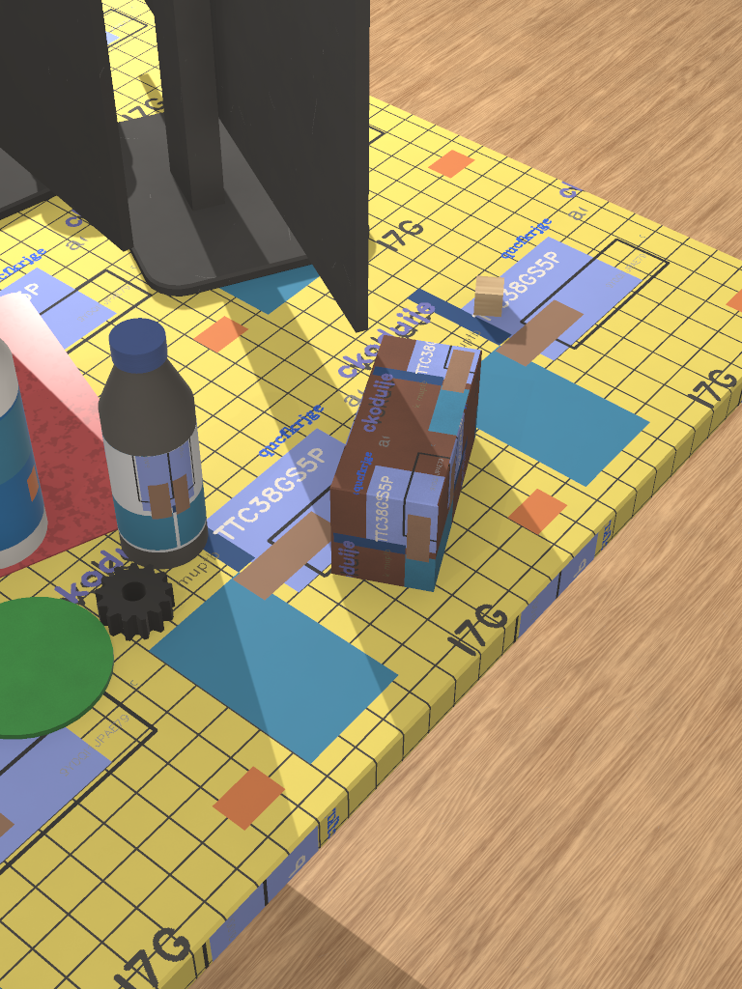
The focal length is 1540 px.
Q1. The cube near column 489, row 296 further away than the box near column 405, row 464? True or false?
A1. true

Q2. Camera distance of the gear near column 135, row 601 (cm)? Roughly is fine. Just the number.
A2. 87

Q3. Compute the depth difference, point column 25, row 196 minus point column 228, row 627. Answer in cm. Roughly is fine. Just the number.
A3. 27

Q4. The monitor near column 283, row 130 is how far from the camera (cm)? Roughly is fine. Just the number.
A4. 96

